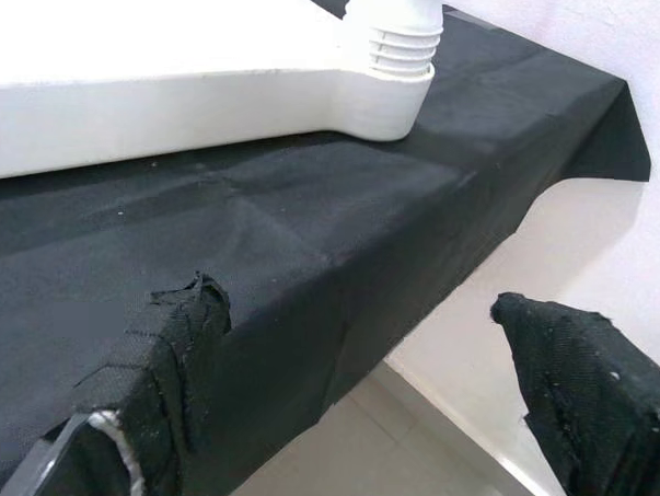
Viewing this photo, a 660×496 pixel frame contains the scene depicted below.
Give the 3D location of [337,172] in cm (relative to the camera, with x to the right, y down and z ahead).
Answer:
(0.5, -4.2, 25.5)

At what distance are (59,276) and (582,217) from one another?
1.916ft

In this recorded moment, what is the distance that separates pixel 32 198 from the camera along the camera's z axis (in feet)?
0.642

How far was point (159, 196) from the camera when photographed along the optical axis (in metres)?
0.212

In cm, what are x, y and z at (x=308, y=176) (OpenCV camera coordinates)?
(-1.2, -3.8, 24.7)

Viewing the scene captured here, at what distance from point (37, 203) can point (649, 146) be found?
22.48 inches

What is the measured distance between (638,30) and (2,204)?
56.9 centimetres

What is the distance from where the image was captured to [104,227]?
0.626ft

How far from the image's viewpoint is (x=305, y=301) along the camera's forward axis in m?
0.197

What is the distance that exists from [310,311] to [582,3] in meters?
0.493

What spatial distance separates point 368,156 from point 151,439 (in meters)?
0.226

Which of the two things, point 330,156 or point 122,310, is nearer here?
point 122,310

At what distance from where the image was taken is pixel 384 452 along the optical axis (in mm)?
924

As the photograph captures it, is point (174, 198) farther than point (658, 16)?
No

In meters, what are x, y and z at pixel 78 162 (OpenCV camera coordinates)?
(-0.116, -0.039, 0.210)

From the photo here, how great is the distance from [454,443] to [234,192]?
90.3 cm

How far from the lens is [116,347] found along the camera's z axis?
0.237 feet

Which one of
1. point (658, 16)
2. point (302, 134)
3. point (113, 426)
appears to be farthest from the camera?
point (658, 16)

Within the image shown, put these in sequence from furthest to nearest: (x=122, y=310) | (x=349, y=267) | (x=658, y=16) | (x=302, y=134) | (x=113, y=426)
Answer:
(x=658, y=16) → (x=302, y=134) → (x=349, y=267) → (x=122, y=310) → (x=113, y=426)

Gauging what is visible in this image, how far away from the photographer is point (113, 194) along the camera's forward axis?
207 millimetres

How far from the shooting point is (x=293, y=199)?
230 millimetres

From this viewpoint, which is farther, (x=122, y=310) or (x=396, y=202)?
(x=396, y=202)

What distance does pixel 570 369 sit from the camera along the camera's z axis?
0.258ft
